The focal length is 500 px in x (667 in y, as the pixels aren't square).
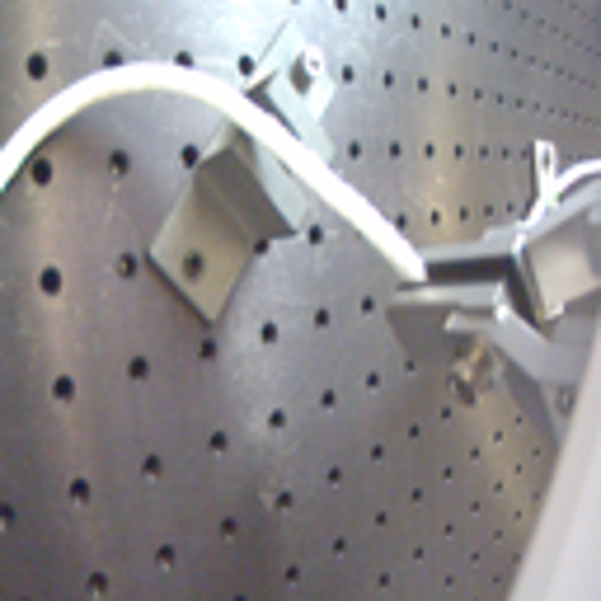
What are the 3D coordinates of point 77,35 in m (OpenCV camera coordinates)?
(-0.070, -0.063, 0.133)

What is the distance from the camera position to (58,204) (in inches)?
5.22

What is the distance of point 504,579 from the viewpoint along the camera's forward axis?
28.9cm

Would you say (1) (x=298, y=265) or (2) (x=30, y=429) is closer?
(2) (x=30, y=429)

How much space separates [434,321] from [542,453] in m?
0.248

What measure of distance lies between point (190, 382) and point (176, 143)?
6.0cm

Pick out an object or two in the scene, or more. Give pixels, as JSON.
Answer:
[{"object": "cable", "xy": [288, 147]}]

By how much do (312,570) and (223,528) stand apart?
43 millimetres

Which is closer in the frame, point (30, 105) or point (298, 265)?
point (30, 105)

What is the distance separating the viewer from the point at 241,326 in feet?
0.561

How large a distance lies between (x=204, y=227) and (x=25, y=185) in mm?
58

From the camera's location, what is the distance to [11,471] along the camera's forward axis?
12.5cm

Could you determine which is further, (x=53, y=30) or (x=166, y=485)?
(x=166, y=485)

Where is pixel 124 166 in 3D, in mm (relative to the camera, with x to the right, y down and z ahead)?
(-59, -34, 151)

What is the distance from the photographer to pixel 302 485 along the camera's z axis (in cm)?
18.8

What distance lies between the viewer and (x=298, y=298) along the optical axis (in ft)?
0.608

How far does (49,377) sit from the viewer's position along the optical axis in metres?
0.132

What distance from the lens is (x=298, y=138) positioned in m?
0.152
